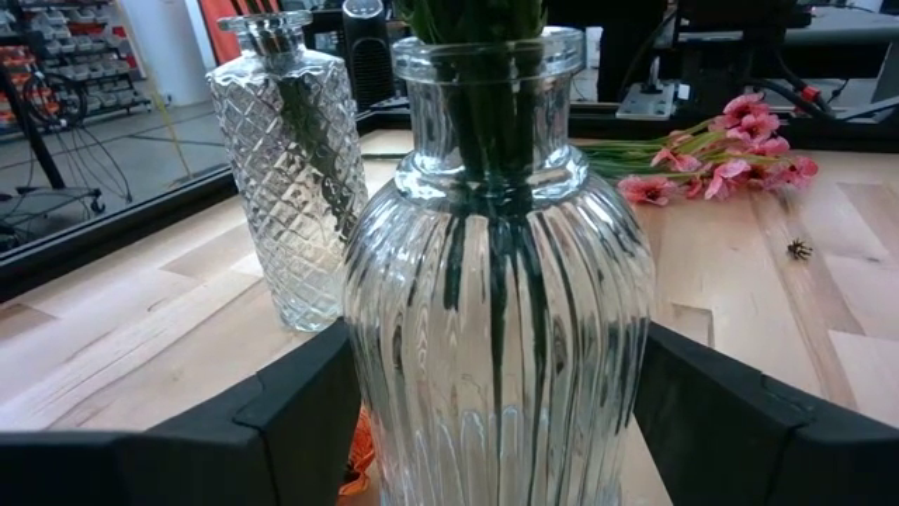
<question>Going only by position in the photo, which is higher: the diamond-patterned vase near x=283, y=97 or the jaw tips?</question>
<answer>the diamond-patterned vase near x=283, y=97</answer>
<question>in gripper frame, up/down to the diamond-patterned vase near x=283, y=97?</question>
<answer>up by 0.05m</answer>
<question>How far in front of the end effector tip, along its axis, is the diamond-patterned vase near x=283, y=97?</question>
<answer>0.08m</answer>
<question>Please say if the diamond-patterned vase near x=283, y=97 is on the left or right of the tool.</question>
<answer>left</answer>
